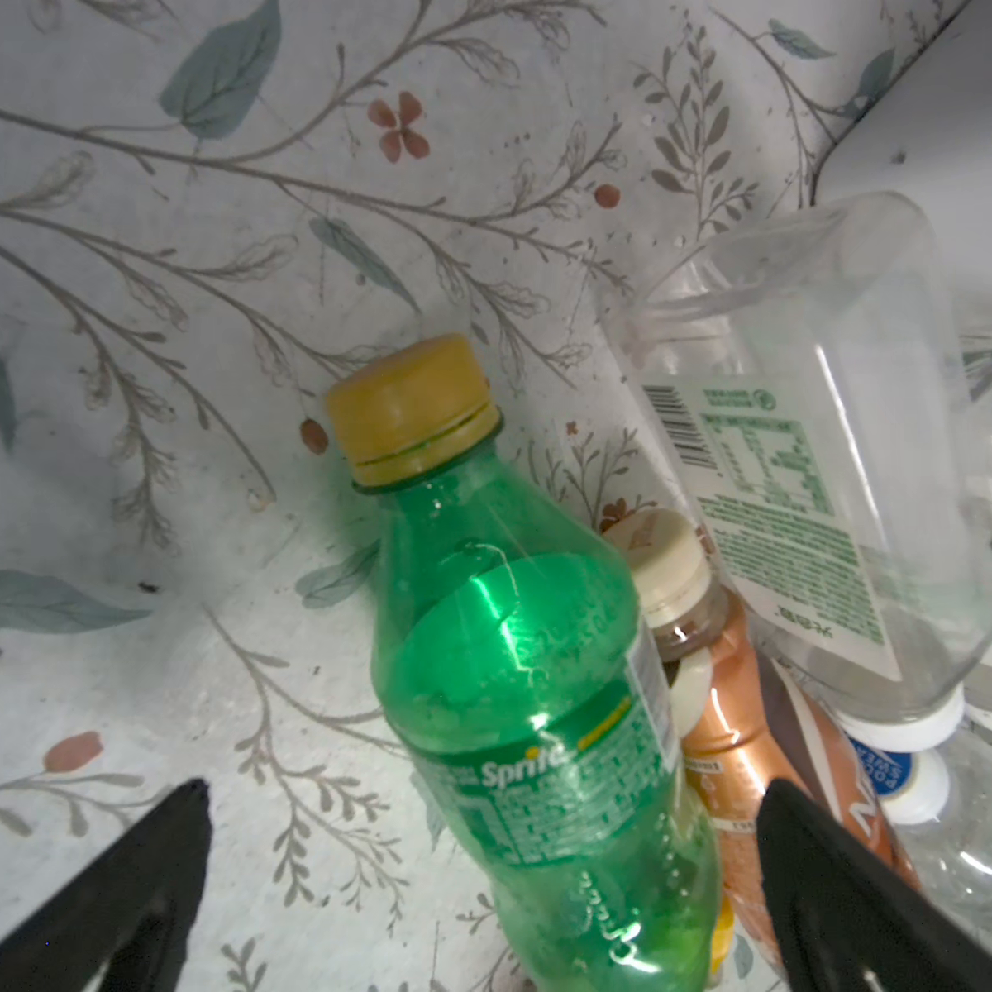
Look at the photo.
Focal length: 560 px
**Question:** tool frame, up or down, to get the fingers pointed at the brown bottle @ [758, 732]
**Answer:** down

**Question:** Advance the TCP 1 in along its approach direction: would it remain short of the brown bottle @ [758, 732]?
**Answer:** yes

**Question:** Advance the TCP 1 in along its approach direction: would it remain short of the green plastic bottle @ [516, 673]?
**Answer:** no

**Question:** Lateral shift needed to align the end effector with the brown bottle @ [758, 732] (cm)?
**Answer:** right 7.7

